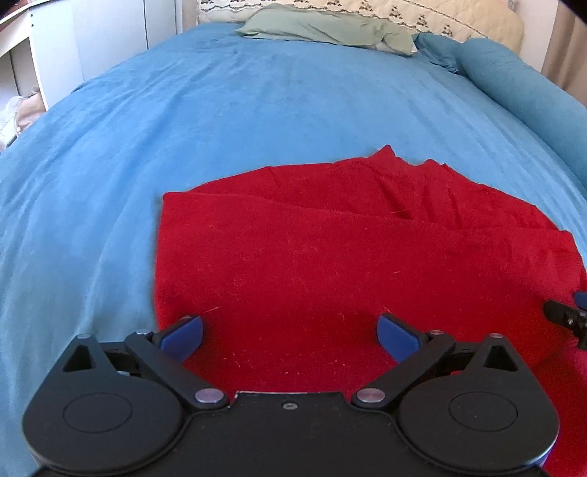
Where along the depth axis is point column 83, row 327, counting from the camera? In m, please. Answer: ~0.134 m
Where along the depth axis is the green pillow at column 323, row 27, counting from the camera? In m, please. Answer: ~0.718 m
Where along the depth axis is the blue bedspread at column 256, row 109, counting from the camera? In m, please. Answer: ~0.321 m
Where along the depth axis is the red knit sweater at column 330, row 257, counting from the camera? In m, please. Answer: ~0.168 m
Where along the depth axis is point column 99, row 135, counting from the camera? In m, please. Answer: ~0.261 m
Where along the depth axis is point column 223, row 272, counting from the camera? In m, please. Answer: ~0.158 m
